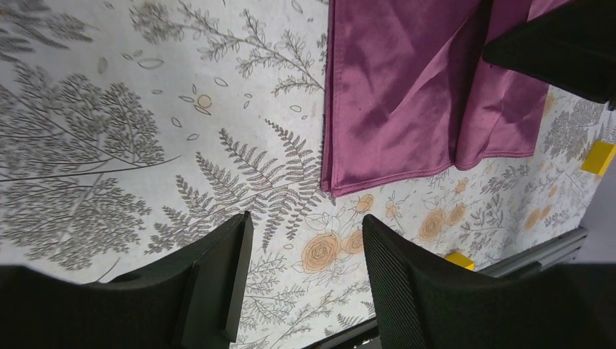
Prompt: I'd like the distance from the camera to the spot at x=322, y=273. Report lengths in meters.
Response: About 0.282 m.

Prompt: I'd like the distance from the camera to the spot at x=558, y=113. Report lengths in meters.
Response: About 0.398 m.

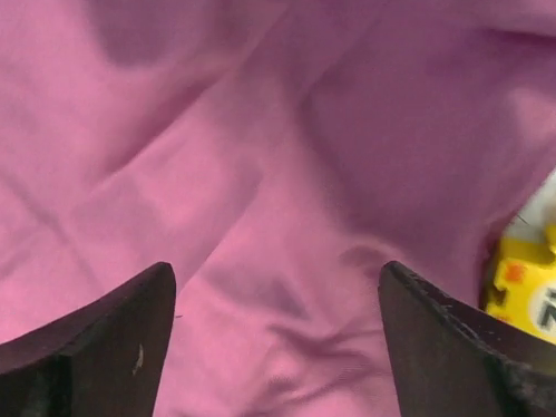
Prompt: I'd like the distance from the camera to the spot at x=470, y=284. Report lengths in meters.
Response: About 0.205 m.

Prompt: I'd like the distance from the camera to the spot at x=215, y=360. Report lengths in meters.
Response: About 0.278 m.

